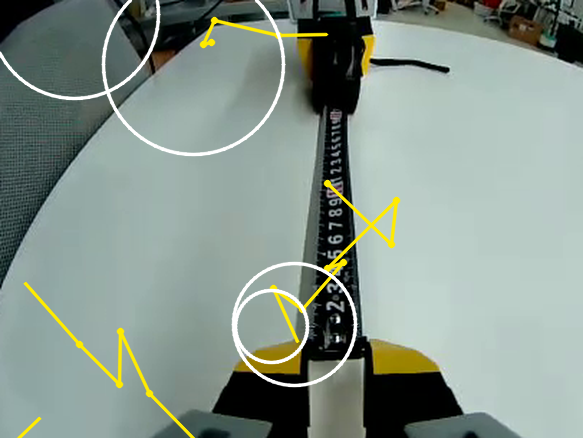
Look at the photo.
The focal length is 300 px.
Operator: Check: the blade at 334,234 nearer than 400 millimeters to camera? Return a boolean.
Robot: true
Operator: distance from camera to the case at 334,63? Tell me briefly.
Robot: Around 249 millimeters.
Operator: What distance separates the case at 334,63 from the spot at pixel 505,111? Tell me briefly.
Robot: Roughly 212 millimeters in a straight line.
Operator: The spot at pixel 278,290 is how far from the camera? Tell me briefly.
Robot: Estimated at 166 millimeters.
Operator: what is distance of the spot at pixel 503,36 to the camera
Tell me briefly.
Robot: Somewhere near 2826 millimeters.
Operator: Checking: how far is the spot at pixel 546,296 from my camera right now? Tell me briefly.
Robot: Around 138 millimeters.
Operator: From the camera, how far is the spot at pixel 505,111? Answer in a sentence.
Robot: It's 273 millimeters away.
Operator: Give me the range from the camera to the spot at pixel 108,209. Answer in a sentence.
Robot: I'd say 219 millimeters.
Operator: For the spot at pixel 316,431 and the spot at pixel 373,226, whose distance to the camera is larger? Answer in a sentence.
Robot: The farther one is the spot at pixel 373,226.
